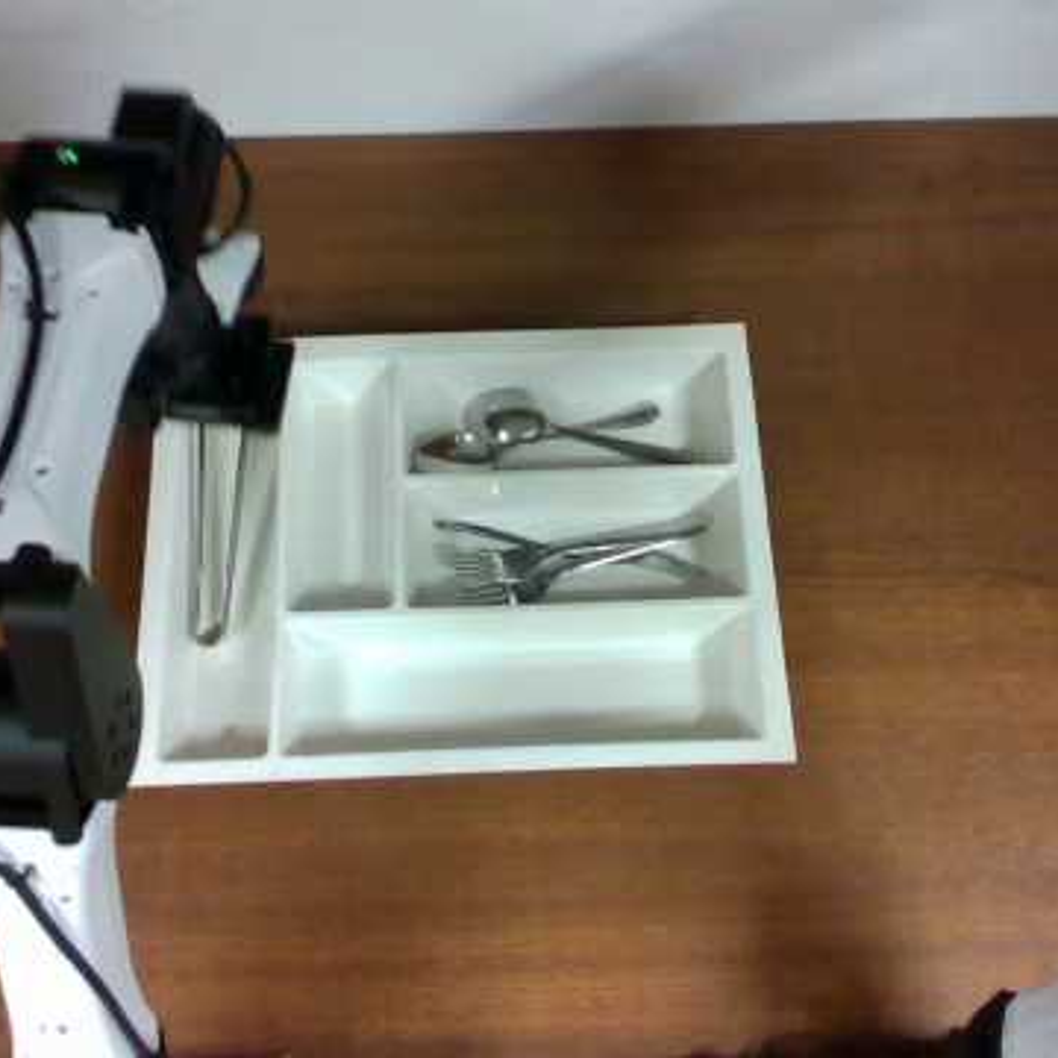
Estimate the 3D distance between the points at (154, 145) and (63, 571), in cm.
23.1
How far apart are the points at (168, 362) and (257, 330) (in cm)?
7.3
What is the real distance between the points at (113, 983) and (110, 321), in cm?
31.6
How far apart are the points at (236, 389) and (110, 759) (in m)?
0.290
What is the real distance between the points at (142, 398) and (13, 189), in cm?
18.8
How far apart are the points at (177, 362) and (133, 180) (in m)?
0.145
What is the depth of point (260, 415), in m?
0.786
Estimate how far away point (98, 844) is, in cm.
60.2
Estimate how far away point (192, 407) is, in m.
0.777
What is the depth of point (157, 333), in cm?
70.8
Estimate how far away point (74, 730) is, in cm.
52.7
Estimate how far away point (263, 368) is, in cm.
78.6
